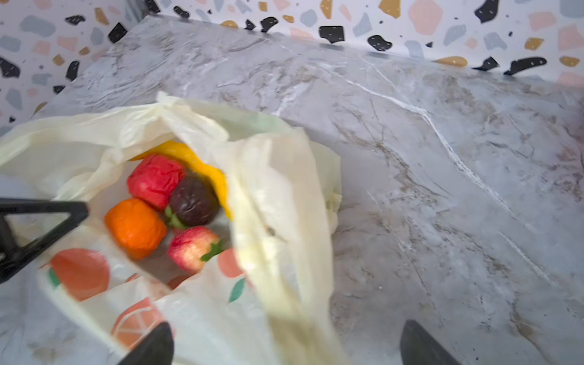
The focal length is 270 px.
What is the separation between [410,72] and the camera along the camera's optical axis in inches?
19.39

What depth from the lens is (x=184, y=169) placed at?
0.357 meters

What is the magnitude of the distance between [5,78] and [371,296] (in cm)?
75.5

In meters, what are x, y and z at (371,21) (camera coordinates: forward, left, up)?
(0.520, -0.152, 0.288)

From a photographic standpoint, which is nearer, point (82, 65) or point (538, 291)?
point (538, 291)

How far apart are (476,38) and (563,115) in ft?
0.579

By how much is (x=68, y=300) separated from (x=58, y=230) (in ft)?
0.200

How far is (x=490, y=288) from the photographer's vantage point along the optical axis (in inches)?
11.85

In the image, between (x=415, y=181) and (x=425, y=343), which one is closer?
(x=425, y=343)

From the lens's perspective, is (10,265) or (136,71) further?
(136,71)

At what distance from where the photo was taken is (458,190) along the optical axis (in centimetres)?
36.4

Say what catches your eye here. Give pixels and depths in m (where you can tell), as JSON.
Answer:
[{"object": "strawberry", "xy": [193, 248], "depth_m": 0.305}, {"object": "fruits", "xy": [155, 180], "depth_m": 0.338}, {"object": "loose handle", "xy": [283, 275]}]

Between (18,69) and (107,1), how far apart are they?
9.64 inches

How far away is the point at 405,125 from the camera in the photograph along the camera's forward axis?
0.428 meters

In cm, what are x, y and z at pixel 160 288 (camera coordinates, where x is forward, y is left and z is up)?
(24.9, 12.2, -9.2)

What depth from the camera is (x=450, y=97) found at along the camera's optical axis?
0.452 meters

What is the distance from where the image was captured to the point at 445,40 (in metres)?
0.496

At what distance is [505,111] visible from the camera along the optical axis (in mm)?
426
